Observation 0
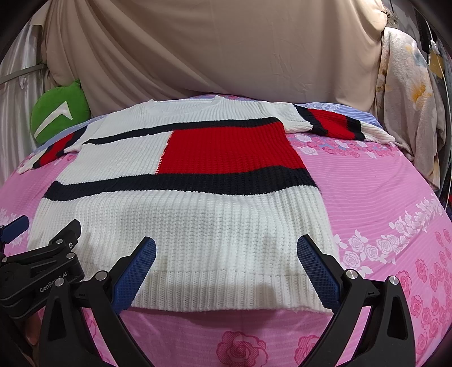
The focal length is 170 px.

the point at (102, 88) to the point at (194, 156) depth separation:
9.5 inches
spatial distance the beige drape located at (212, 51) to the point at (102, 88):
17.6 inches
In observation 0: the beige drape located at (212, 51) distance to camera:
16.1 inches
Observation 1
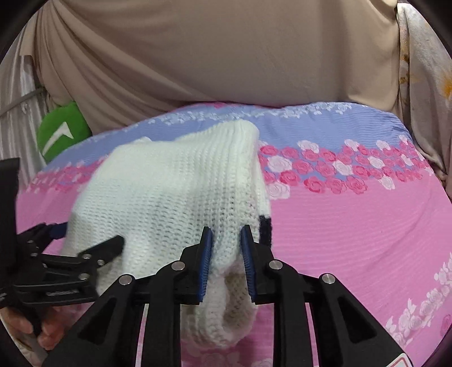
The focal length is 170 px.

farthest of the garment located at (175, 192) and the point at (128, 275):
the garment located at (175, 192)
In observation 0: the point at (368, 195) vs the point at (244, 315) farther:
the point at (368, 195)
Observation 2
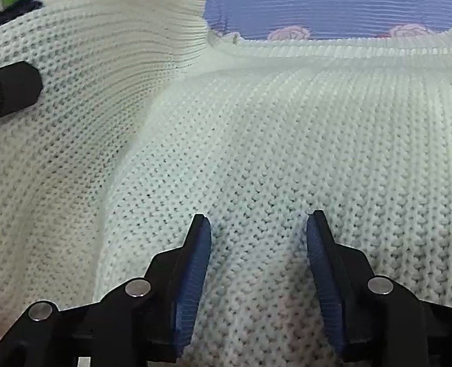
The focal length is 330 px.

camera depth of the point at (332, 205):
4.5 inches
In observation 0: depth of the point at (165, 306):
4.0 inches
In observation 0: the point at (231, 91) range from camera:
20.6 inches
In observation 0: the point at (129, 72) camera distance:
17.8 inches
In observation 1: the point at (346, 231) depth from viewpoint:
6.1 inches
